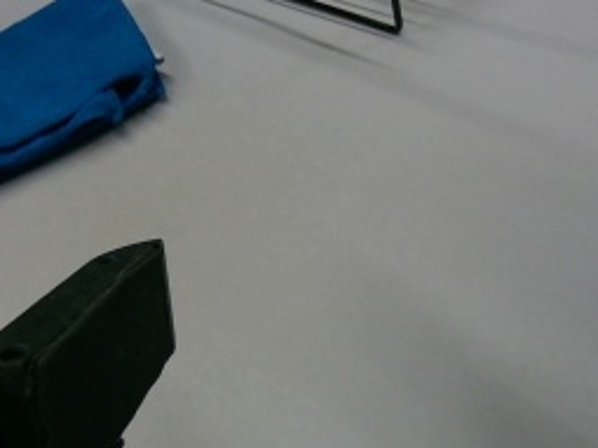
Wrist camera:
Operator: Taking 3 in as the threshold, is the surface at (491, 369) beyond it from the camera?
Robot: yep
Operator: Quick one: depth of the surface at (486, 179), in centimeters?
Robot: 19.3
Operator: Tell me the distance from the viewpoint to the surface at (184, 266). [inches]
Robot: 8.1
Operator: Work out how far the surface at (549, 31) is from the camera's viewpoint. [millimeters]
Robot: 242
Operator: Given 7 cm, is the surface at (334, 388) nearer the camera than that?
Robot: nope
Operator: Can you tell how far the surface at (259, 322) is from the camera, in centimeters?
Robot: 18.0
